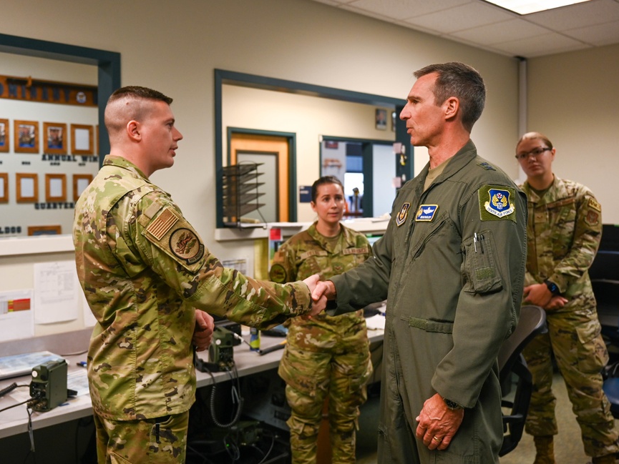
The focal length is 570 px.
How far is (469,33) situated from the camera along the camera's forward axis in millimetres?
4484

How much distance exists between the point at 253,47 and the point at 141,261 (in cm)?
212

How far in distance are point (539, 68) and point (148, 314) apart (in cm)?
491

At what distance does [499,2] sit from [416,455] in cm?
313

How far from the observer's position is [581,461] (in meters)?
3.24

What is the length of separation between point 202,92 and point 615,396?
2.68 metres

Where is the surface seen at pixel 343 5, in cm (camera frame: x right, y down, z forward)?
(22, -149, 376)

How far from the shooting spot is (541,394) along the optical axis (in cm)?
307

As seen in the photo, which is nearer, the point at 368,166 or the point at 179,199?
the point at 179,199

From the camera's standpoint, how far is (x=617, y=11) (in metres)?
4.02

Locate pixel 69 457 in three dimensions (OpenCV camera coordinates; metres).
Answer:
(-1.24, 1.17, 2.94)

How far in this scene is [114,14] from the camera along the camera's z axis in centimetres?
280

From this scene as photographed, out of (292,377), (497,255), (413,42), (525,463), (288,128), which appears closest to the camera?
(497,255)

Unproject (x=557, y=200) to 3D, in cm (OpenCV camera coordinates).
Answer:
(130, -17, 303)

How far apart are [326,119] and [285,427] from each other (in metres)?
3.92

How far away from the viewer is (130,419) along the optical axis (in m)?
1.64

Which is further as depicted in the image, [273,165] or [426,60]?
[273,165]

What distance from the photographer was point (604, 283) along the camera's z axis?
460 cm

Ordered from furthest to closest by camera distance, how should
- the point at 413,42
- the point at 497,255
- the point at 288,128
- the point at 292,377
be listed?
the point at 288,128, the point at 413,42, the point at 292,377, the point at 497,255

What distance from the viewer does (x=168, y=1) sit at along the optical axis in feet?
9.83

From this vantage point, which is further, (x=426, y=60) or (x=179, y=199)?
(x=426, y=60)

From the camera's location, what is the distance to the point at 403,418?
1.67 meters

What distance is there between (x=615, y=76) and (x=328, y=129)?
9.11 ft
